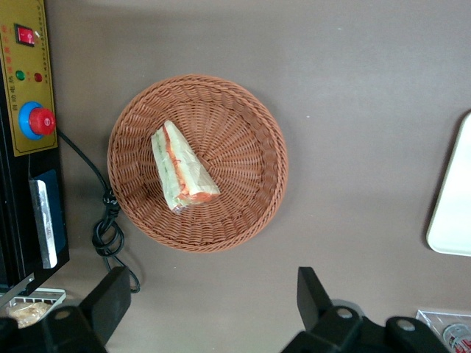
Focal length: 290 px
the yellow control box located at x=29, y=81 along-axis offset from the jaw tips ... 11.2 in
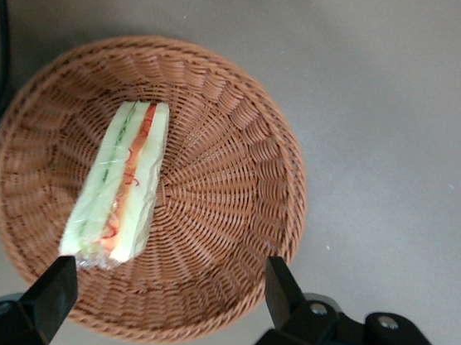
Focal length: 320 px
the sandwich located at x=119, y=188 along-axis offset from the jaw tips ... 3.5 in
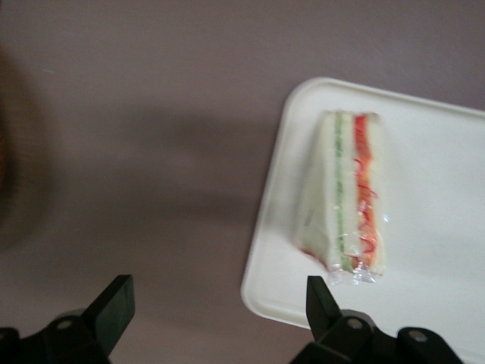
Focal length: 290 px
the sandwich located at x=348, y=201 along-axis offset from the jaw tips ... 2.7 in
